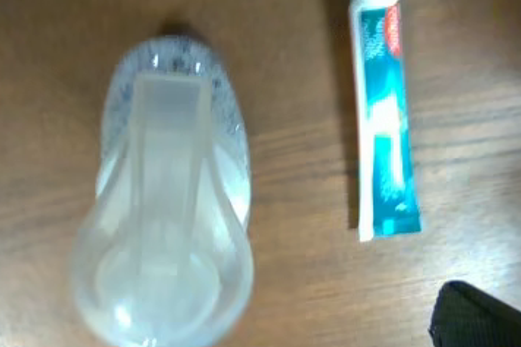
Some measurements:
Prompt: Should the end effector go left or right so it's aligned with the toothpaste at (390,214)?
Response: Right.

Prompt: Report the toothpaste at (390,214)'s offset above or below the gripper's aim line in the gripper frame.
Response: Down: 75 millimeters.

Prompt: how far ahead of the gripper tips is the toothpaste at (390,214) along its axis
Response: 140 millimeters.

